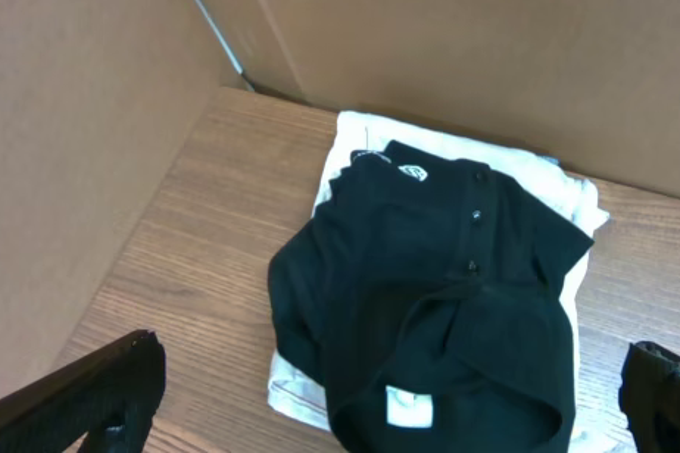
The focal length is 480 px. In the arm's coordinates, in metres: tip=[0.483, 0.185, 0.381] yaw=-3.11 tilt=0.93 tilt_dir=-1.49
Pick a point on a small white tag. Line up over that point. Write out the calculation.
Small white tag: pixel (406, 406)
Going straight down, the gripper lands at: (414, 411)
Gap right in the image ≈ -0.005 m
Gap up in the image ≈ 0.003 m
Image right, in the arm's axes = (cos(yaw), sin(yaw)) = (cos(-3.11), sin(-3.11)) = (-1.000, -0.032)
Image up, in the arm's axes = (-sin(yaw), cos(yaw)) = (0.032, -1.000)
Move = gap right × image right + gap up × image up = -0.005 × (-1.000, -0.032) + 0.003 × (0.032, -1.000) = (0.005, -0.003) m
Target = tip + move = (0.483, 0.185) + (0.005, -0.003) = (0.488, 0.182) m
Length of the move = √(0.005² + (-0.003)²) = 0.006 m
Lined up before moving (within 0.02 m)? 0.006 < 0.02, so yes
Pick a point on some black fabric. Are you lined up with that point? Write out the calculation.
Black fabric: pixel (417, 275)
Going straight down, the gripper lands at: (414, 411)
Gap right in the image ≈ 0.003 m
Gap up in the image ≈ 0.089 m
Image right, in the arm's axes = (cos(yaw), sin(yaw)) = (cos(-3.11), sin(-3.11)) = (-1.000, -0.032)
Image up, in the arm's axes = (-sin(yaw), cos(yaw)) = (0.032, -1.000)
Move = gap right × image right + gap up × image up = 0.003 × (-1.000, -0.032) + 0.089 × (0.032, -1.000) = (0.000, -0.089) m
Target = tip + move = (0.483, 0.185) + (0.000, -0.089) = (0.483, 0.096) m
Length of the move = √(0.000² + (-0.089)²) = 0.089 m
Lined up (within 0.02 m)? 0.089 ≥ 0.02, so no
